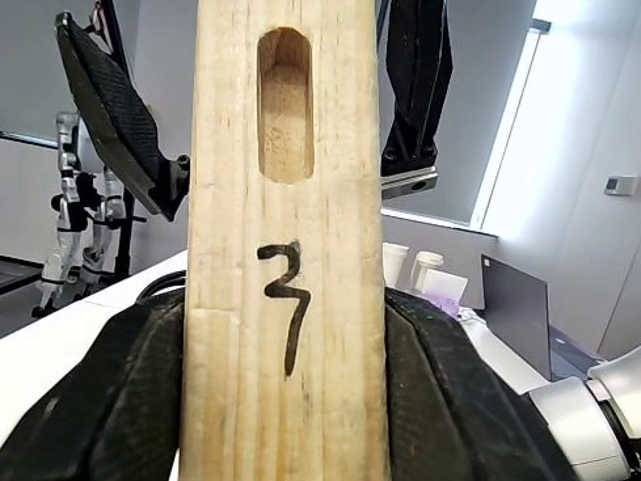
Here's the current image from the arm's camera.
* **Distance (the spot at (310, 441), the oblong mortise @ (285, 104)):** 7.2 cm
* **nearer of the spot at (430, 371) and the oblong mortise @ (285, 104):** The spot at (430, 371)
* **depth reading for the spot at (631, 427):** 25.5 cm
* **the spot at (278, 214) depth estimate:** 8.0 cm
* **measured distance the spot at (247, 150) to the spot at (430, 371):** 5.5 cm
